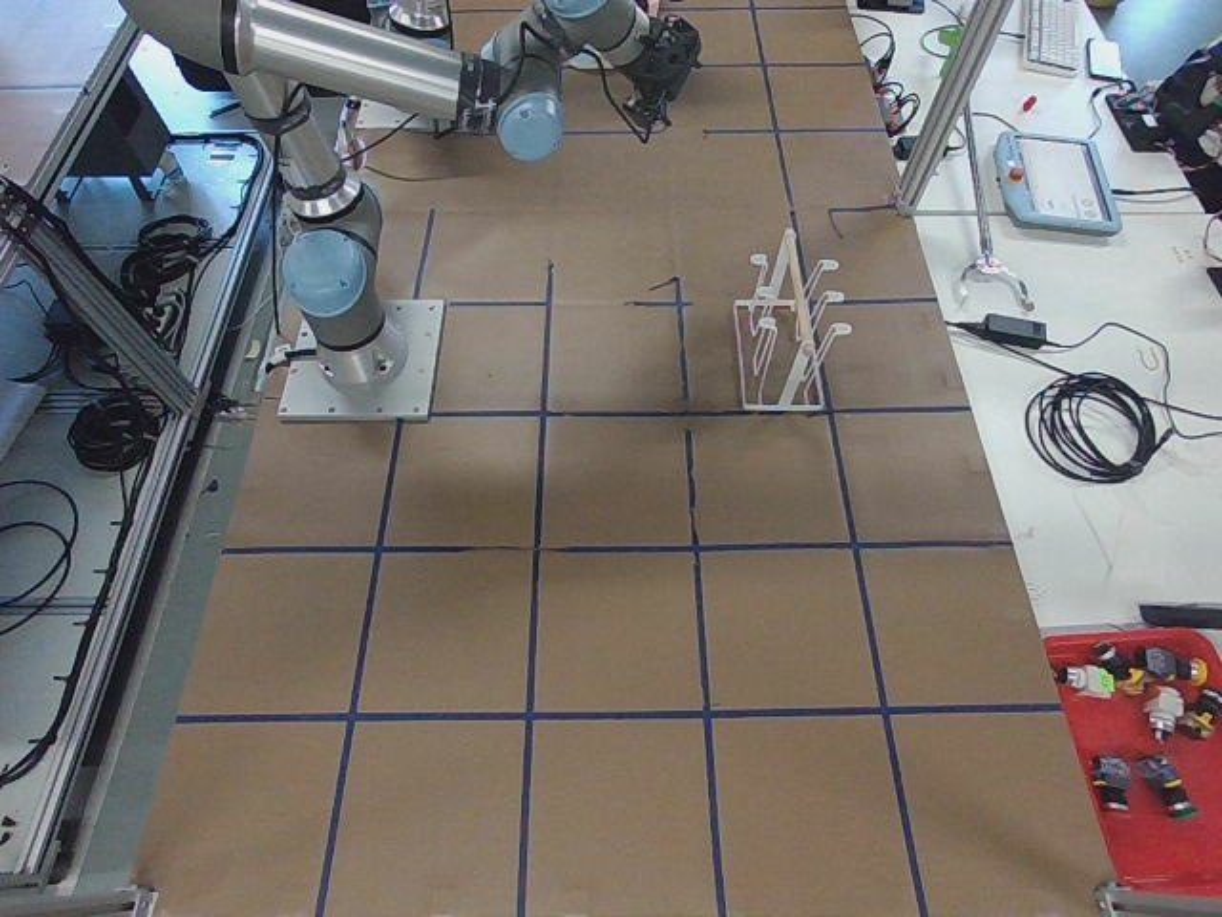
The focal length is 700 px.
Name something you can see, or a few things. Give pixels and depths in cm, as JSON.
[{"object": "white keyboard", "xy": [1053, 44], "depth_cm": 175.7}, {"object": "black power adapter", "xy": [1024, 331], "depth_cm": 133.0}, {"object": "white wire cup rack", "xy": [781, 352], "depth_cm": 122.8}, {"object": "aluminium frame post", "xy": [976, 41], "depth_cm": 110.5}, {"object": "green handled reach grabber", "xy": [986, 262], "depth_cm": 141.8}, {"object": "red parts tray", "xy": [1144, 702], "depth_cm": 99.9}]
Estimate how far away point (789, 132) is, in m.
1.528
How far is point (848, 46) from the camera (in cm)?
169.0
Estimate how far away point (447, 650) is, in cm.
98.8
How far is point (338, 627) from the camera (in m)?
1.004
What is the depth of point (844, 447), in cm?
114.3
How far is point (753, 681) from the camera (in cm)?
96.3
